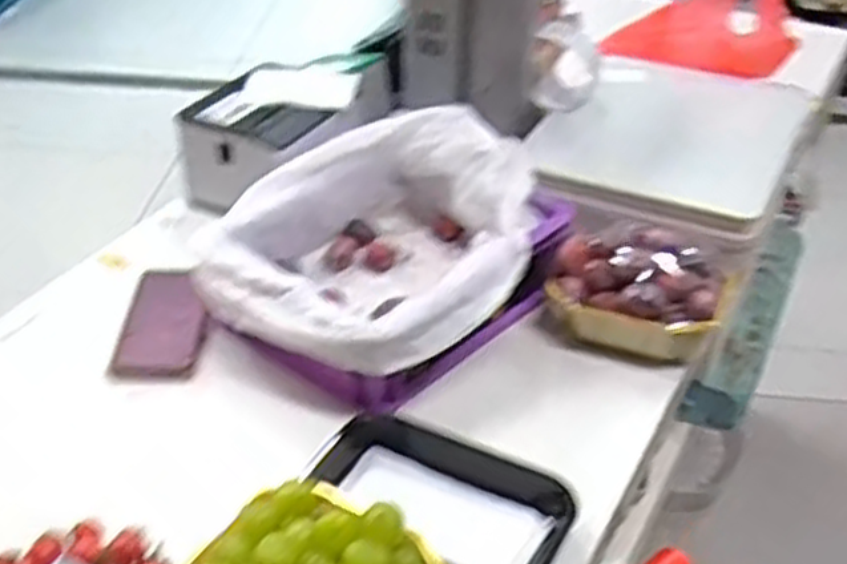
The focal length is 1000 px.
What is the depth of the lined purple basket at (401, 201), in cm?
95.2
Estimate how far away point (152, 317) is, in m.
0.96
